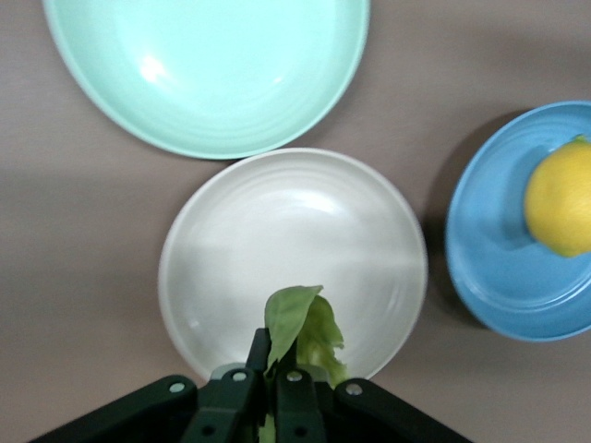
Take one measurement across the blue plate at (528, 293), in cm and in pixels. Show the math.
Real span ≈ 17.2 cm
Opposite edges: (518, 117), (518, 338)
Span in pixels = 338 − 117 = 221 px
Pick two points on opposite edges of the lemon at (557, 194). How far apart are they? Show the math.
Real span ≈ 7.8 cm
Opposite edges: (557, 149), (557, 253)
Span in pixels = 253 − 149 = 104 px
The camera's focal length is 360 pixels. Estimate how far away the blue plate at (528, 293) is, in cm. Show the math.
Depth = focal length × real span ÷ span in pixels = 360 × 17.2 ÷ 221 = 28.0 cm
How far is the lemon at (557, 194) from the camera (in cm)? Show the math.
Depth = focal length × real span ÷ span in pixels = 360 × 7.8 ÷ 104 = 27.0 cm
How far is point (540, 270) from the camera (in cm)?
30.4
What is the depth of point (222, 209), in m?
0.256
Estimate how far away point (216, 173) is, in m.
0.264
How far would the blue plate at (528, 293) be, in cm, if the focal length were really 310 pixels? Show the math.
Depth = focal length × real span ÷ span in pixels = 310 × 17.2 ÷ 221 = 24.1 cm
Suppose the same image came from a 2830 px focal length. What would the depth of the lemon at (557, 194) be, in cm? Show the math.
Depth = focal length × real span ÷ span in pixels = 2830 × 7.8 ÷ 104 = 212.2 cm
